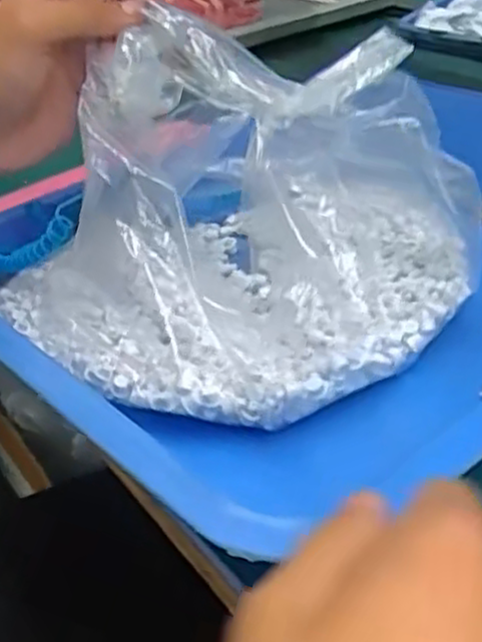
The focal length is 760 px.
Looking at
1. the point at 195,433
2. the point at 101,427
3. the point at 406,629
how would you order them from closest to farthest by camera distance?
the point at 406,629 → the point at 101,427 → the point at 195,433

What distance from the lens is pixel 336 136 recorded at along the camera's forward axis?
0.386 meters

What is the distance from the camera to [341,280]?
1.355 ft

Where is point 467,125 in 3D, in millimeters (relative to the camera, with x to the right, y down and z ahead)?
(176, -152, 592)

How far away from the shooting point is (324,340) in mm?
375

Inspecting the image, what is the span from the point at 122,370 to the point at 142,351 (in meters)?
0.024

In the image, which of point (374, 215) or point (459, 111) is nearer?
point (374, 215)

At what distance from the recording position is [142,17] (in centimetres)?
37.8

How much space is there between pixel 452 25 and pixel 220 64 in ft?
2.394

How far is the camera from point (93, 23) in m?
0.380

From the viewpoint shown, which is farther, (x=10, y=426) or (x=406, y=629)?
(x=10, y=426)

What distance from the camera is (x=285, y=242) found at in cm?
45.8

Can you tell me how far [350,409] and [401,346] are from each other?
3.9 cm

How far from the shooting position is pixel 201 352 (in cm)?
36.3

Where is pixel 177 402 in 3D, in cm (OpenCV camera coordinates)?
(-2.8, 3.5, 33.5)

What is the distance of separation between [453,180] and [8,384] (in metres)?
0.771

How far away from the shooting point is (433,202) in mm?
402

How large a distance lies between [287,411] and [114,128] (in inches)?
6.01

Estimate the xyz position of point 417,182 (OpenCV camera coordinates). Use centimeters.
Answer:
(9.0, -7.1, 39.0)

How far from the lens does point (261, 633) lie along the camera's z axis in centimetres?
18.6

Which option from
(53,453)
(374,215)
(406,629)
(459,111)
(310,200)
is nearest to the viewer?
(406,629)

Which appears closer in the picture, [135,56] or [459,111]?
[135,56]

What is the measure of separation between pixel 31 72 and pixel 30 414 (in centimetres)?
68.2
